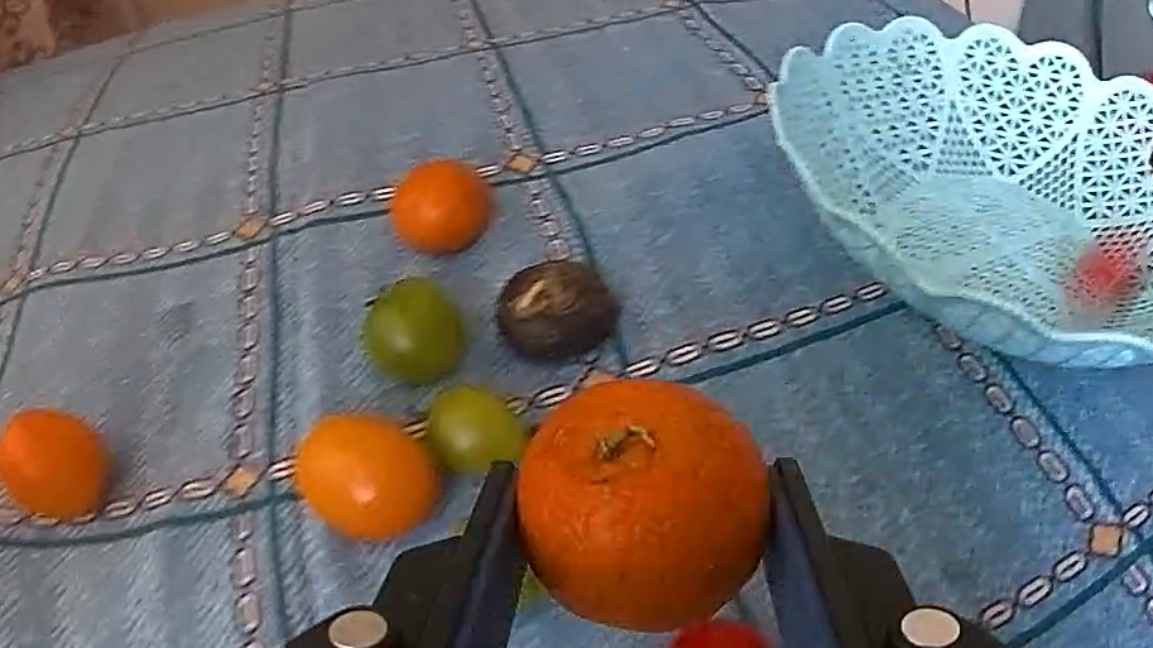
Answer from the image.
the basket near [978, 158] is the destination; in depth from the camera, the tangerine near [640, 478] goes farther
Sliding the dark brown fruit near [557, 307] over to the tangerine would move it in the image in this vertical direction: down.
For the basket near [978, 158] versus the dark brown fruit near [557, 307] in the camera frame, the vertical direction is up.
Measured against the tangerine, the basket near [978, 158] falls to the right in the image.
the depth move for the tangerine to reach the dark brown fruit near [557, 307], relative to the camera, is farther
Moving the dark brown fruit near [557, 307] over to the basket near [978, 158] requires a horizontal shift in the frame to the right.
